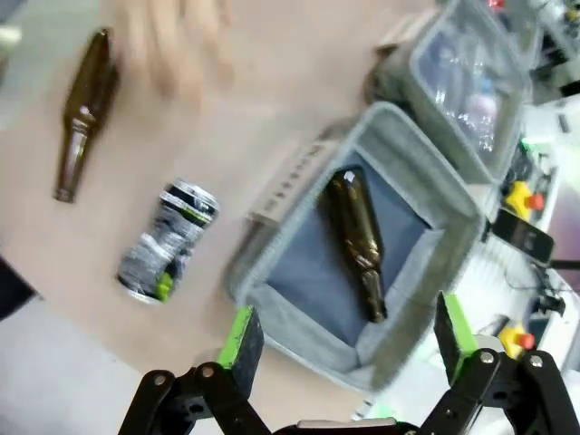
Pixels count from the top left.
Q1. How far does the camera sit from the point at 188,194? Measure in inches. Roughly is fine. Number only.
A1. 12

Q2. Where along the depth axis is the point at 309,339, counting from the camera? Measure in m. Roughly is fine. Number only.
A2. 0.38

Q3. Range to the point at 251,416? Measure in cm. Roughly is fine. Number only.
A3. 7

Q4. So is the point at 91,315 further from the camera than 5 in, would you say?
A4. yes

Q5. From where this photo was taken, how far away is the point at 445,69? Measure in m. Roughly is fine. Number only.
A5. 0.49

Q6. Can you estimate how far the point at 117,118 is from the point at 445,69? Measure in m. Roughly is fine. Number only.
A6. 0.52

